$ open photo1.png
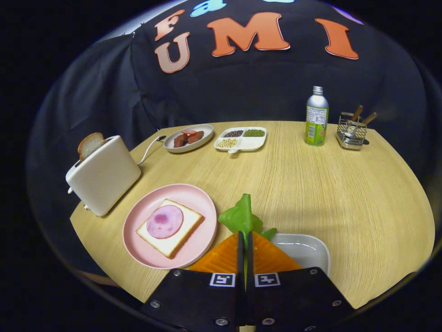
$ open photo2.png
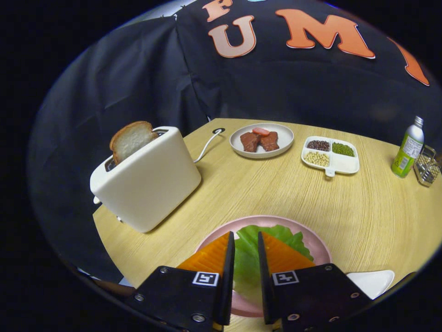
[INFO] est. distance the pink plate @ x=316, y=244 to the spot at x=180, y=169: 11.3 in.
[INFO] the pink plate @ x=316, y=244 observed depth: 6.1 in.
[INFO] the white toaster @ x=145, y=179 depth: 9.7 in.
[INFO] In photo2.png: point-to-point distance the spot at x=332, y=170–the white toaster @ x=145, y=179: 15.1 in.
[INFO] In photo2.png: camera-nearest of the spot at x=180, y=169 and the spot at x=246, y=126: The spot at x=180, y=169.
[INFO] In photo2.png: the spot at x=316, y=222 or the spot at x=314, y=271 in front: The spot at x=314, y=271.
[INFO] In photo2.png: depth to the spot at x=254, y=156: 15.5 in.
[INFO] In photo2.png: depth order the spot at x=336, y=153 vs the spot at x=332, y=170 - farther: The spot at x=336, y=153.
